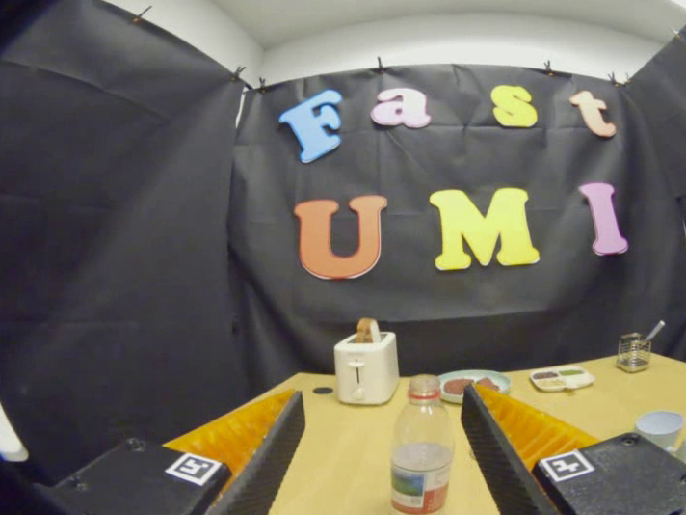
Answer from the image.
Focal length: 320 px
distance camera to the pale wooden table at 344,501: 30.5 centimetres
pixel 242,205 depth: 114.9 centimetres
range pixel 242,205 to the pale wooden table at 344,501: 110.2 centimetres
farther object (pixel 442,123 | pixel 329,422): pixel 442,123
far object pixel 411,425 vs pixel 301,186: pixel 301,186
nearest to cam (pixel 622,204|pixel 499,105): pixel 622,204
